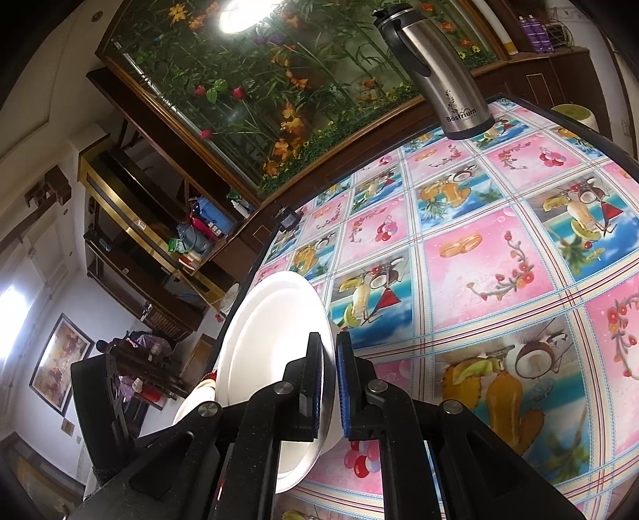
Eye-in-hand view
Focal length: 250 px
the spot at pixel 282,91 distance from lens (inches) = 42
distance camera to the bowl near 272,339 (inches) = 8
